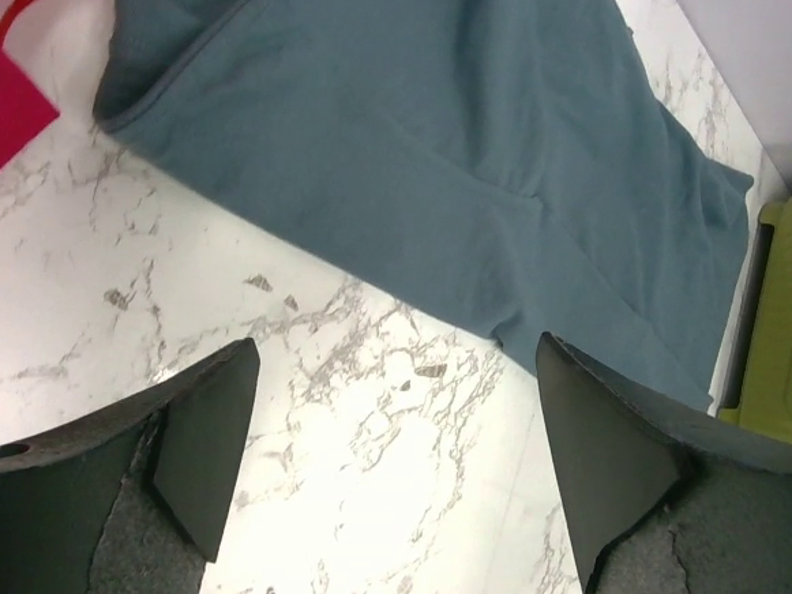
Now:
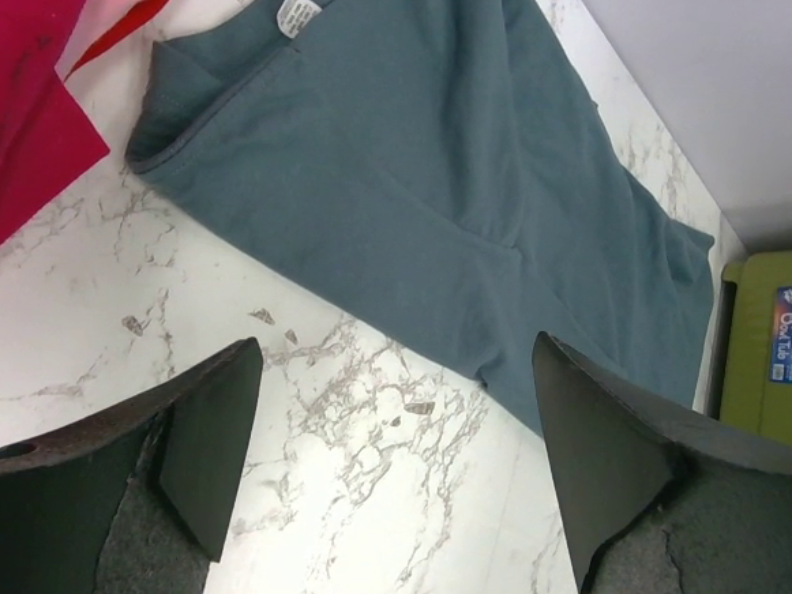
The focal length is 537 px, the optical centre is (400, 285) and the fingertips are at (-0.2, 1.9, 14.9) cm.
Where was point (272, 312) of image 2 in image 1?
[269, 278]
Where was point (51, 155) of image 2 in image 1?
out of view
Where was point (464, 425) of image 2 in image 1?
[477, 386]
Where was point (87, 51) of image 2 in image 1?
out of view
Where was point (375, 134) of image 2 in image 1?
[379, 74]
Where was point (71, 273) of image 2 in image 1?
[43, 246]
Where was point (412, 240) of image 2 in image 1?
[421, 193]
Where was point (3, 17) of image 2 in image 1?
out of view
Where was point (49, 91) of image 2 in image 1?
out of view
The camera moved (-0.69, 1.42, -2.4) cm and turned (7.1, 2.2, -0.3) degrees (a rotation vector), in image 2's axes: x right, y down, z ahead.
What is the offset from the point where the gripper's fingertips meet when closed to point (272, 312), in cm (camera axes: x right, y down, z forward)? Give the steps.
Same point in image 1: (269, 278)
Lens distortion: small
Corrected for the turn = (269, 278) rotated by (-7.1, -2.2, 0.3) degrees = (246, 344)
Disparity in y = 344 − 312 = 32 px
Pixels from centre = 344 − 285 = 59 px
Depth = (focal length × move down − pixels from centre × move ahead) ÷ disparity = (537 × 1.42 − 59 × (-2.4)) ÷ 32 = (762.54 − (-141.6)) ÷ 32 = 904.14 ÷ 32 = 28.3 cm
Right of the camera = (x − centre x) × depth ÷ focal length = (272 − 400) × 28.3 ÷ 537 = -6.7 cm
Down from the camera = (y − centre y) × depth ÷ focal length = (312 − 285) × 28.3 ÷ 537 = 1.4 cm
Offset = (right, down, depth) − fingertips = (-6.7, 1.4, 28.3) − (-0.2, 1.9, 14.9) = (-6.5, -0.5, 13.4) cm
Would closing now pinch that exact spot? no
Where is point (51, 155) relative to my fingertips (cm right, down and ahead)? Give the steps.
Same point in image 1: out of view, so can't triangulate
Depth by eye ≈ 16.3 cm
Right of the camera ≈ -10.8 cm
Down from the camera ≈ -4.0 cm
Offset = (right, down, depth) − fingertips = (-10.8, -4.0, 16.3) − (-0.2, 1.9, 14.9) = (-10.6, -5.9, 1.4) cm
Would closing now pinch that exact spot? no
